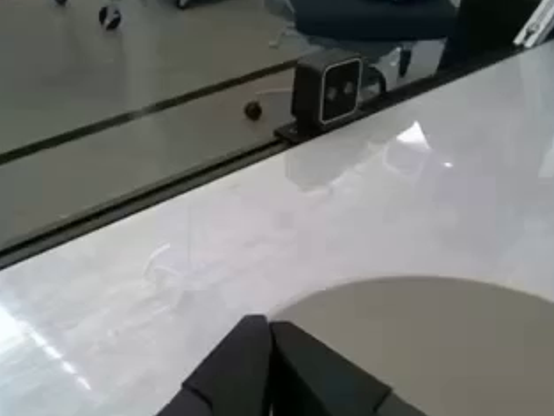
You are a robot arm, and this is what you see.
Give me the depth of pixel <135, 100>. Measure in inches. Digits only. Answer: 76.7
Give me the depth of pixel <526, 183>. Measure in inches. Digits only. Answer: 15.5
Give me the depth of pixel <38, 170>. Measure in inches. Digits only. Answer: 57.9
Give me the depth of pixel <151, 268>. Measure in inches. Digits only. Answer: 11.6
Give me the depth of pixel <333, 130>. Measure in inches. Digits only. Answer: 17.8
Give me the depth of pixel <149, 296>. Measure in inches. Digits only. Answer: 10.9
